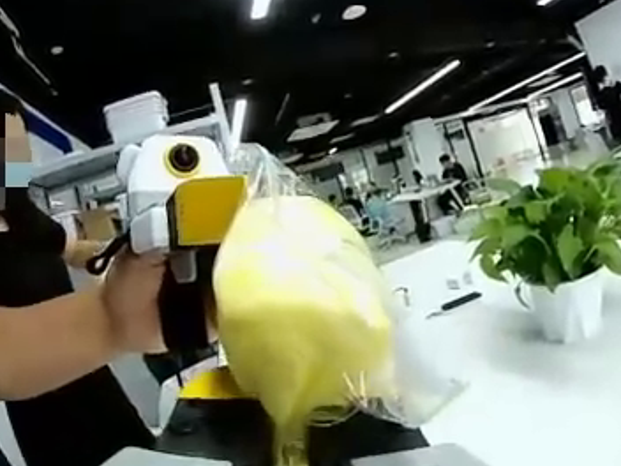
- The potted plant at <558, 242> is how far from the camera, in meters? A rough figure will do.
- 0.5 m
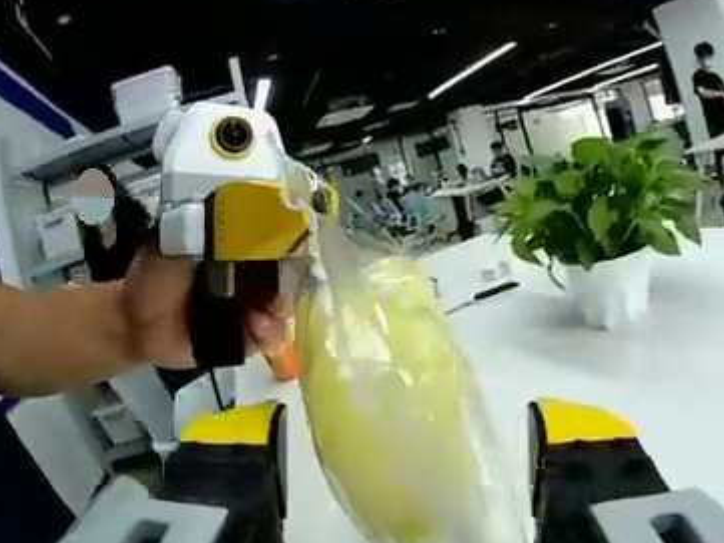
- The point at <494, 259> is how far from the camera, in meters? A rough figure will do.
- 1.3 m
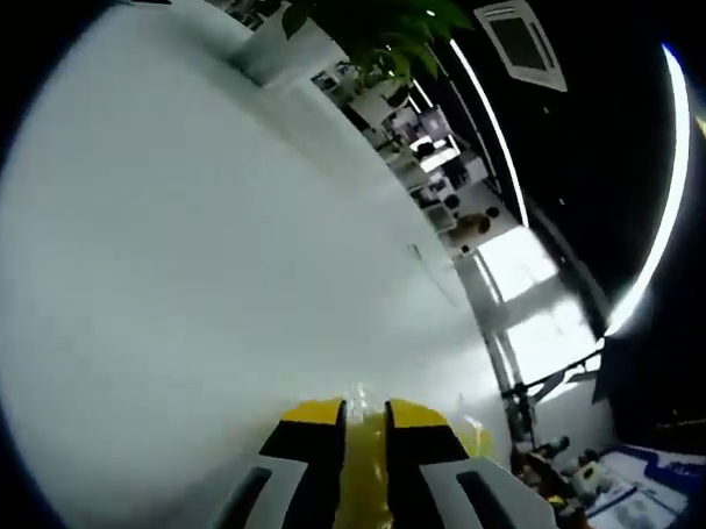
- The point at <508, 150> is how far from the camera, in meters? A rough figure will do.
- 3.5 m
